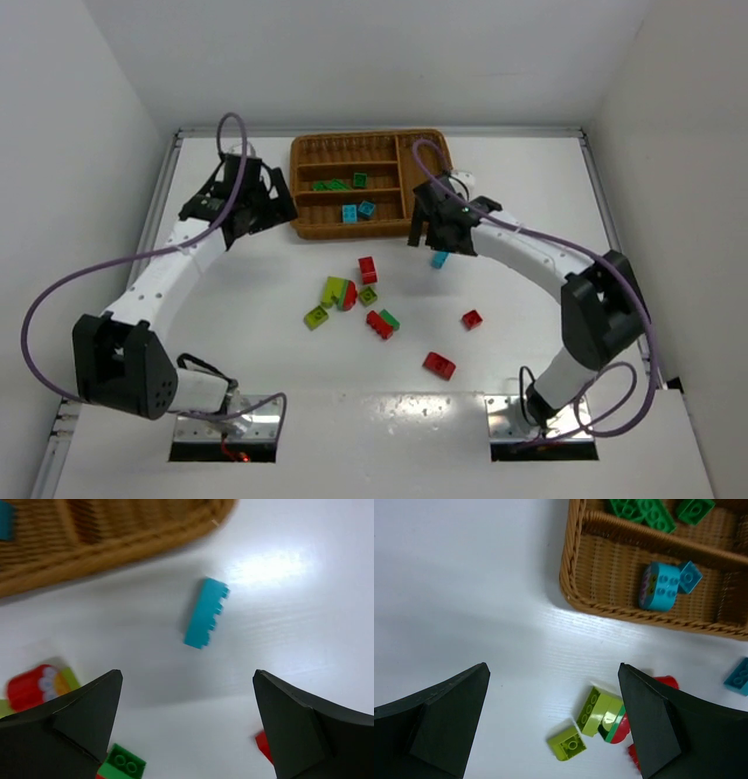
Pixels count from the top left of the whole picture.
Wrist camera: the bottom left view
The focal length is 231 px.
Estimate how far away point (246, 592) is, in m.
0.228
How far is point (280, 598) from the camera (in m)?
0.228
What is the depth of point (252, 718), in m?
0.262
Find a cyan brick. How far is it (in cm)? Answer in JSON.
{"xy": [204, 613], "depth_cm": 20.6}
